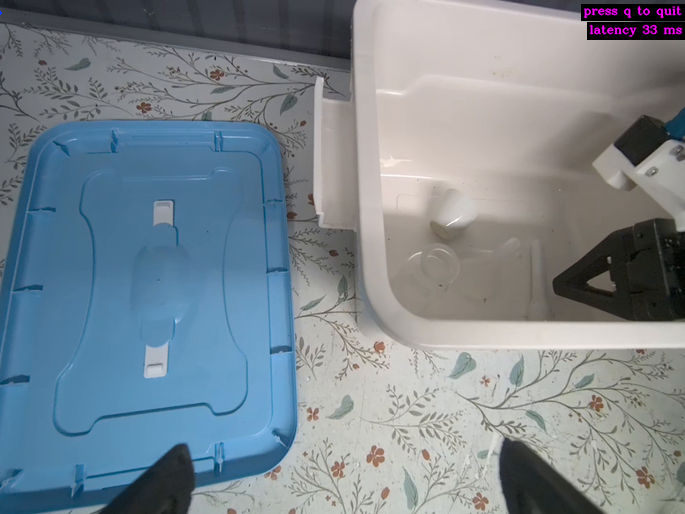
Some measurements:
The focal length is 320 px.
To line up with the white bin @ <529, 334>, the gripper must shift right.
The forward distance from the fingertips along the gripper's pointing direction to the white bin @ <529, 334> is 7 cm.
